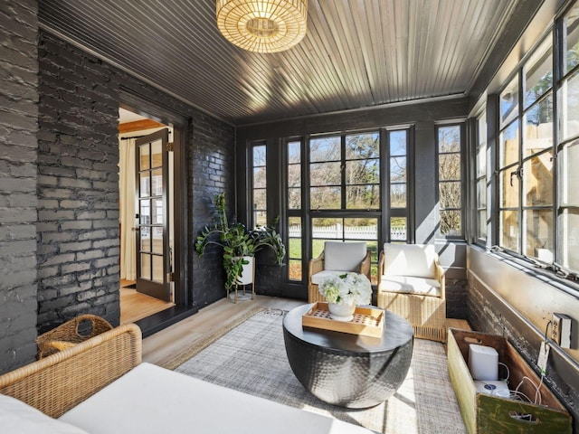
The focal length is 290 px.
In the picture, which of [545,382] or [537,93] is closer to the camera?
[545,382]

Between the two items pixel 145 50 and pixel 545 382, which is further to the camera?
pixel 145 50

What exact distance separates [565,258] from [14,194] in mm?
3049

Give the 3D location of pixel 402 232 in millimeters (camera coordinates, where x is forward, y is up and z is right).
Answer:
(3805, -205, 1455)

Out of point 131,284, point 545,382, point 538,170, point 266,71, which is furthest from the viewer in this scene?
point 131,284

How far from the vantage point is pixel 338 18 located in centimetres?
206

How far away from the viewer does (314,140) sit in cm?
422

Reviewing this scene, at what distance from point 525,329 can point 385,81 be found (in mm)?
2545

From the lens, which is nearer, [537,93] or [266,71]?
[537,93]

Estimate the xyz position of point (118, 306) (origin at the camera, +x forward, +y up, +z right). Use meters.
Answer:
(2.74, -0.83, -1.59)

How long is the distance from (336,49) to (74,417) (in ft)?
9.24

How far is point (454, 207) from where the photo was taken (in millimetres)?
3570

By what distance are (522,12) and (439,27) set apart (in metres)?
0.50

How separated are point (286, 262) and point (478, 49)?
325 centimetres

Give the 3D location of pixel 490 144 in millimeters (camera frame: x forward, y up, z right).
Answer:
(2660, 658, 1818)

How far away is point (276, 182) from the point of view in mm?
4328

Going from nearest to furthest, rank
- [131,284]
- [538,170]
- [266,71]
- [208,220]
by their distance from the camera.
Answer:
1. [538,170]
2. [266,71]
3. [208,220]
4. [131,284]

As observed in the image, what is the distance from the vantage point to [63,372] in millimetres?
1210

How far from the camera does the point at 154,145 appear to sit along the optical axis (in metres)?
4.03

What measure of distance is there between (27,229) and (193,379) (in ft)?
4.45

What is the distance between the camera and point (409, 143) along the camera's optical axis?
3754 mm

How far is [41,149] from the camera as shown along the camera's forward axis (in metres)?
2.18

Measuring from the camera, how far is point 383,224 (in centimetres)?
384
